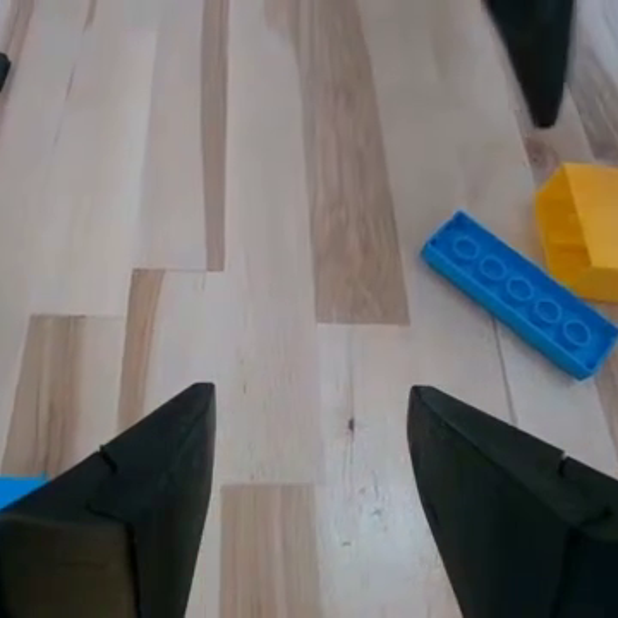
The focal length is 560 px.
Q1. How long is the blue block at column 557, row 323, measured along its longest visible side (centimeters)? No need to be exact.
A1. around 10 cm

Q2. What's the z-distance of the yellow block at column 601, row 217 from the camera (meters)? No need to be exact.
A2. around 0.27 m

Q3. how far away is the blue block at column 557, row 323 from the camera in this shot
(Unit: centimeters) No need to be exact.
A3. around 27 cm

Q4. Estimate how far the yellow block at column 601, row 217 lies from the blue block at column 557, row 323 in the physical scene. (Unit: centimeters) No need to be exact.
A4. around 6 cm

